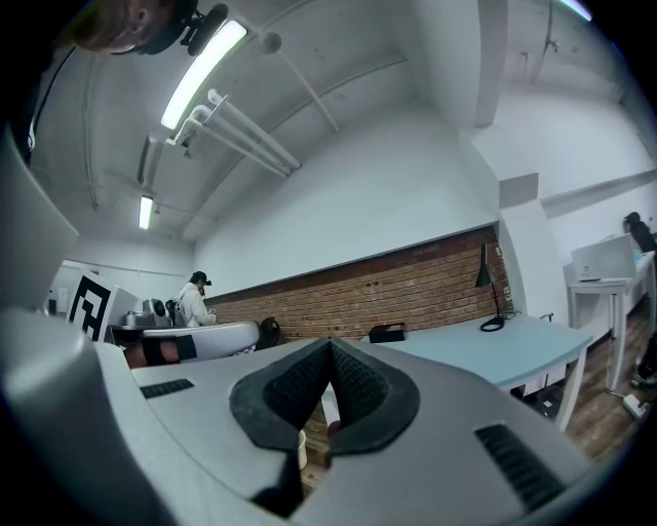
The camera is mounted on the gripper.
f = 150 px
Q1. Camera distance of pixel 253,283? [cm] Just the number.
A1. 191.0

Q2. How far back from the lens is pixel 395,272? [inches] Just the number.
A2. 48.2

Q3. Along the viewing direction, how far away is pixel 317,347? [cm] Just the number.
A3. 9.6

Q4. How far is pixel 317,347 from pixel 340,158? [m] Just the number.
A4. 1.823

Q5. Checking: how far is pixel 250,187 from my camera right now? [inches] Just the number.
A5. 90.9

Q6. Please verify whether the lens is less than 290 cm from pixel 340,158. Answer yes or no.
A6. Yes.

